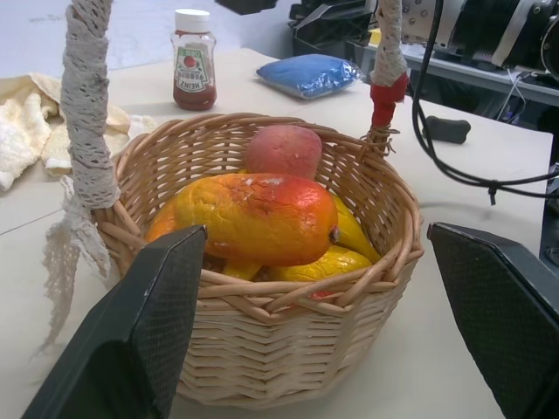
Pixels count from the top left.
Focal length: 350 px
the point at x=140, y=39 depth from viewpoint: 72.1 cm
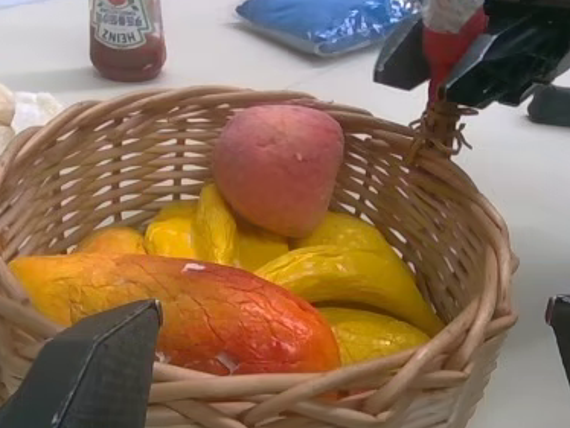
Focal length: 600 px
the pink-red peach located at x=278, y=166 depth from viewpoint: 26.2 cm
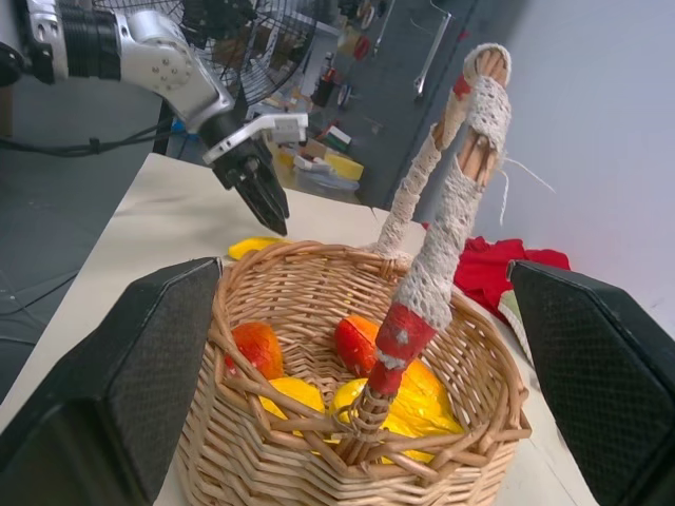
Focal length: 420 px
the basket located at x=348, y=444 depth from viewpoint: 15.3 cm
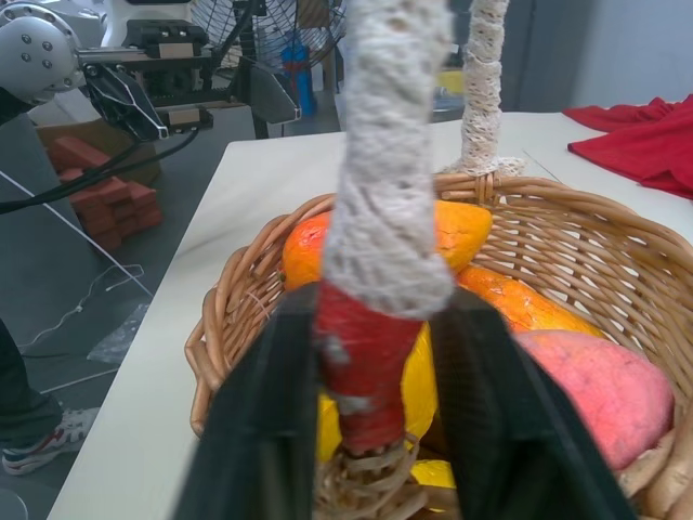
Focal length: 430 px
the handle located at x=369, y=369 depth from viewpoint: 7.1 cm
